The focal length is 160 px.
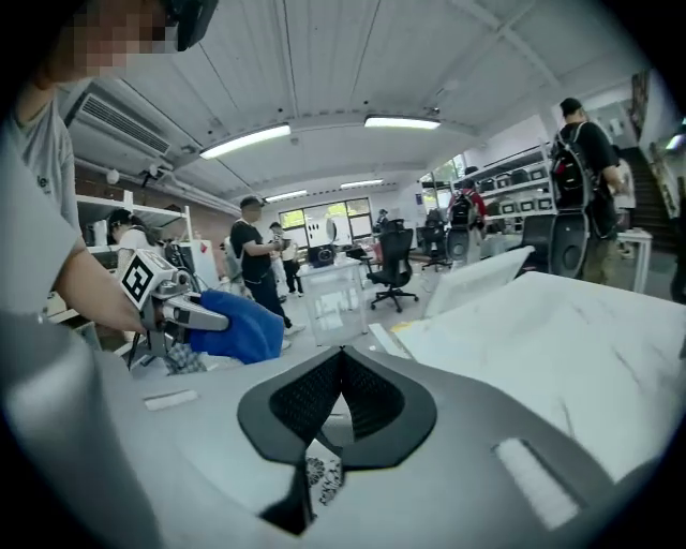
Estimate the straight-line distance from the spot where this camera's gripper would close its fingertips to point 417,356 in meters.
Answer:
0.254

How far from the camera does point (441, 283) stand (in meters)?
0.331

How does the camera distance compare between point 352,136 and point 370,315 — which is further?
point 352,136

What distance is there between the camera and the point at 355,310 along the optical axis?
2.344m

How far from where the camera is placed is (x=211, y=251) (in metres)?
2.310

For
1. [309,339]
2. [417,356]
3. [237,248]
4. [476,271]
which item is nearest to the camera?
[417,356]

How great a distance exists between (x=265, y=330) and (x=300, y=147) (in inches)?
131.86

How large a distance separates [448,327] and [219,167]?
385.9 cm

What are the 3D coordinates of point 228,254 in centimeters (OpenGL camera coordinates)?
(-110.3, 13.1, -135.5)

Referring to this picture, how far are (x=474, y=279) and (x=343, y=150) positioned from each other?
362.0 cm

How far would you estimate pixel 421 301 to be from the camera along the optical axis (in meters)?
2.112

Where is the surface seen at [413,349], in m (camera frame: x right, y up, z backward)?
(0.142, -0.167, -0.300)

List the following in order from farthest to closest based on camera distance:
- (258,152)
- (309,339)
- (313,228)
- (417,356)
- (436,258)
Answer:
(313,228) → (436,258) → (258,152) → (309,339) → (417,356)

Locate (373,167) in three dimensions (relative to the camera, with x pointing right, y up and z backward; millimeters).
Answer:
(753, 2614, -3787)

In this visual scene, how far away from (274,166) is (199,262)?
95.93 inches

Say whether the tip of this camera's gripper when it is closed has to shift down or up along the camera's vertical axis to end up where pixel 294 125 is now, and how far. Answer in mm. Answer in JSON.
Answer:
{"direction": "up", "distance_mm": 2053}

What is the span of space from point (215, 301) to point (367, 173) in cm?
447.3

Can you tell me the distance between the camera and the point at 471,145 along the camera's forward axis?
243.4cm

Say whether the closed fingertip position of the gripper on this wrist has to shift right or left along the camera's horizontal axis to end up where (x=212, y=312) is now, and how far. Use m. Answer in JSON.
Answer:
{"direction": "left", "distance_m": 0.184}

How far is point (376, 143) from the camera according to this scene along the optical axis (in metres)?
2.794

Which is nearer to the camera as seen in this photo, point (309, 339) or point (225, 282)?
point (309, 339)

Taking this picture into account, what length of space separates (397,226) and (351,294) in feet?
3.786

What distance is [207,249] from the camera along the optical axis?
7.176 feet

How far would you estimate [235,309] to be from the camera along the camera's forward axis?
21.5 cm

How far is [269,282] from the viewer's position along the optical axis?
5.002 ft

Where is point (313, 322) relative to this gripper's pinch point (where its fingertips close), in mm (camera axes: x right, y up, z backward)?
(-305, -488, -1462)

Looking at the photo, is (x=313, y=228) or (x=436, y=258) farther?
(x=313, y=228)
